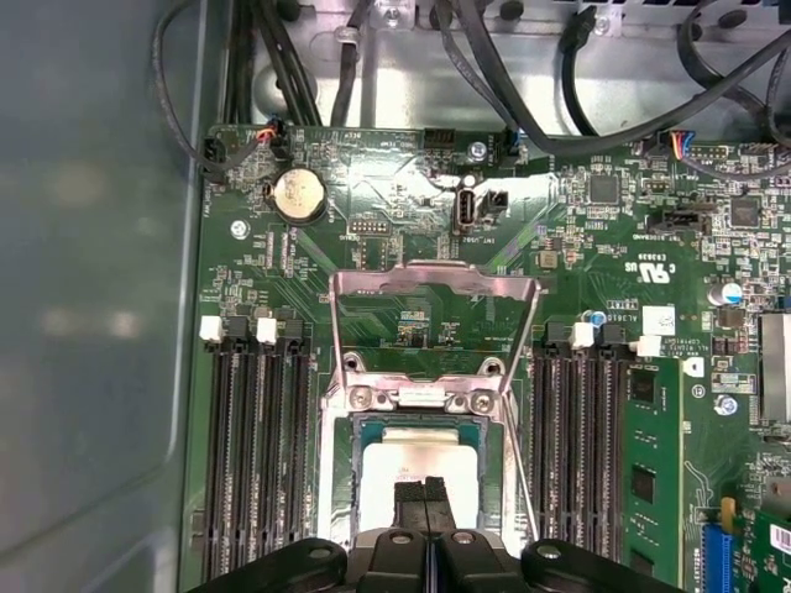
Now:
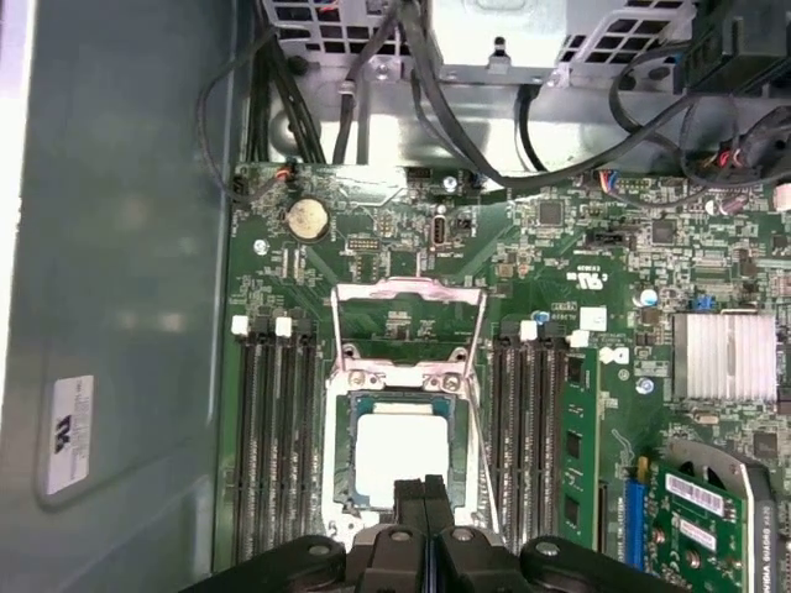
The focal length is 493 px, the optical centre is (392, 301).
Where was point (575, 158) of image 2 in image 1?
[630, 123]
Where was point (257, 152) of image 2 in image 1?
[238, 114]
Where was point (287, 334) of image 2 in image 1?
[271, 339]
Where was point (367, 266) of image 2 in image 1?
[374, 253]
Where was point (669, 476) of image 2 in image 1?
[775, 528]
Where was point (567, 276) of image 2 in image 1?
[626, 266]
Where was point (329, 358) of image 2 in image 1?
[326, 371]
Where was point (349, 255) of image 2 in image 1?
[351, 239]
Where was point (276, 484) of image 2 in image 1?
[257, 533]
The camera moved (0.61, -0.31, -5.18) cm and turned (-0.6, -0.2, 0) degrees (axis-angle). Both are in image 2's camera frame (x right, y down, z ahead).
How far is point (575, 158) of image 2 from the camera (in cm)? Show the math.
Match in image 1: (630, 123)
Lens distortion: small
Without the rotation = (630, 123) rotated by (0.6, 0.2, 0) degrees = (633, 117)
Shift in x = 633 - 575 = 58 px
Pixels from centre = 633 - 392 = 241 px
Depth = (focal length * move right - pixels from centre * move ahead) / shift = (493 * 0.61 - 241 * (-5.18)) / 58 = (300.73 - (-1248.38)) / 58 = 1549.11 / 58 = 26.7 cm
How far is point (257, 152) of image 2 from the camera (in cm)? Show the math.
Match in image 1: (238, 114)
Lens distortion: small
Without the rotation = (238, 114) rotated by (0.6, 0.2, 0) degrees = (239, 108)
Shift in y = 108 - 152 = -44 px
Pixels from centre = 108 - 301 = -193 px
Depth = (focal length * move down - pixels from centre * move ahead) / shift = (493 * (-0.31) - (-193) * (-5.18)) / (-44) = (-152.83 - 999.74) / (-44) = -1152.57 / (-44) = 26.2 cm
